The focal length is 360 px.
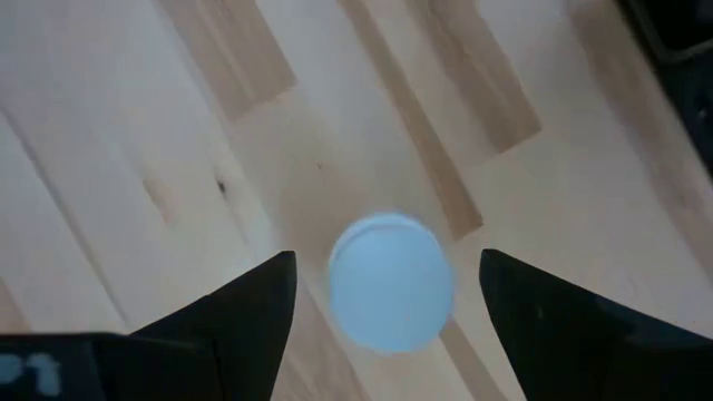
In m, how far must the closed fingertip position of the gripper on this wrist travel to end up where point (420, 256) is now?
0.013

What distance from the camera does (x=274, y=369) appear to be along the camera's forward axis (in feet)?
0.290

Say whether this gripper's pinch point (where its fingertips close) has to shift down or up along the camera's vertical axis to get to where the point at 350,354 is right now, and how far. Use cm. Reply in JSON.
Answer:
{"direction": "down", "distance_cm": 5.3}

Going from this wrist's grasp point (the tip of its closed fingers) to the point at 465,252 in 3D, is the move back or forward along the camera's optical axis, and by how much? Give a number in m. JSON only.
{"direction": "forward", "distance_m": 0.059}

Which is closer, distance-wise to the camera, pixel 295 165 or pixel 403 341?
pixel 403 341

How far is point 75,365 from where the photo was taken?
37 mm

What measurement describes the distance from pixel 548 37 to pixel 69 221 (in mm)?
244

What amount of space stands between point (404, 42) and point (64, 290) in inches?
8.09

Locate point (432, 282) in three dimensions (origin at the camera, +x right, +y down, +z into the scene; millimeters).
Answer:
(20, 21, 99)

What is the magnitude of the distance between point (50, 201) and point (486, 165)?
21.2cm

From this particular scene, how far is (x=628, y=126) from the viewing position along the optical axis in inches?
6.41

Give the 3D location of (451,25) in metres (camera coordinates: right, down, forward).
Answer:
(0.042, -0.082, 0.163)

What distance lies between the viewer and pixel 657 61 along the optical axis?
0.518 ft

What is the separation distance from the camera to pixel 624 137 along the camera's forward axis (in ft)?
0.535

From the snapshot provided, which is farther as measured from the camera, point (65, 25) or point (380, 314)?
point (65, 25)

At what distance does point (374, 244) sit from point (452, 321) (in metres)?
0.093

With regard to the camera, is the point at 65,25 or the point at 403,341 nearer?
the point at 403,341

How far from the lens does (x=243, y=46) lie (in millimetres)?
168

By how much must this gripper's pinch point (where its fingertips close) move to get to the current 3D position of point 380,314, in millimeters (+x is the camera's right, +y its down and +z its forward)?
(-4, 11, -10)

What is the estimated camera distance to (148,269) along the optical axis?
0.176m

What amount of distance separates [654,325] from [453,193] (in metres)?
0.110

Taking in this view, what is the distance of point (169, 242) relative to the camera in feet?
0.573

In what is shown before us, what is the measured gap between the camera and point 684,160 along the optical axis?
6.41 inches

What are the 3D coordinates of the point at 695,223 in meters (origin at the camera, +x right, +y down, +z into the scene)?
(0.155, 0.009, 0.164)

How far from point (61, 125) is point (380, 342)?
18.5cm
